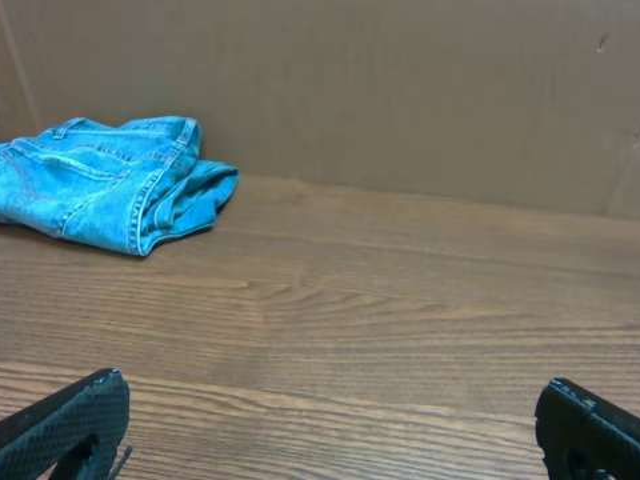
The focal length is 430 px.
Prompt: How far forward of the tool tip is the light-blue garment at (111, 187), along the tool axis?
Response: 0.351 metres.

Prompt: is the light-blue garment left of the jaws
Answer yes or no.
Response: Yes.

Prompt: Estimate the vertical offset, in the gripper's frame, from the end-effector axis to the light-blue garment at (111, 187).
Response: 0.073 metres down.

